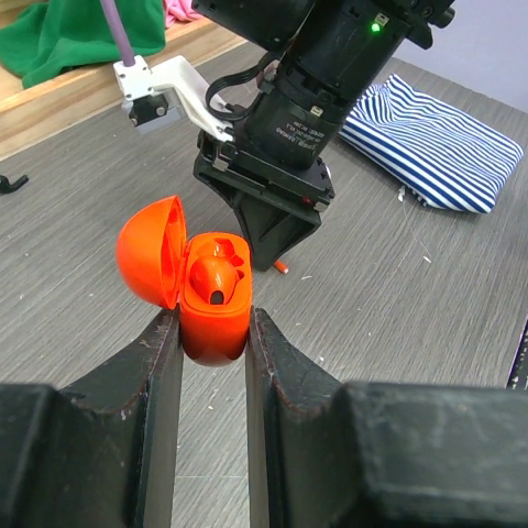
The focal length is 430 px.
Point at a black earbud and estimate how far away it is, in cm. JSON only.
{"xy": [2, 186], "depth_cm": 39.5}
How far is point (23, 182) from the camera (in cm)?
40.9
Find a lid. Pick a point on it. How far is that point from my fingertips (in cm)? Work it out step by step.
Where the fingertips would meet: pixel (210, 314), depth ≈ 14.9 cm
Lid: pixel (152, 242), depth ≈ 11.4 cm
Ahead = object depth − fingertip depth = 11.4 − 14.9 = -3.5 cm
Right of the fingertips ≈ -1.5 cm
Down from the fingertips ≈ -2.3 cm
Total distance = √(ahead² + right² + down²) = √((-3.5)² + (-1.5)² + (-2.3)²) = 4.4 cm
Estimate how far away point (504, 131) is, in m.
0.553
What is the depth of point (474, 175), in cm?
45.0
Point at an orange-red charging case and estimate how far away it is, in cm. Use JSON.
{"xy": [202, 274], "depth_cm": 12.0}
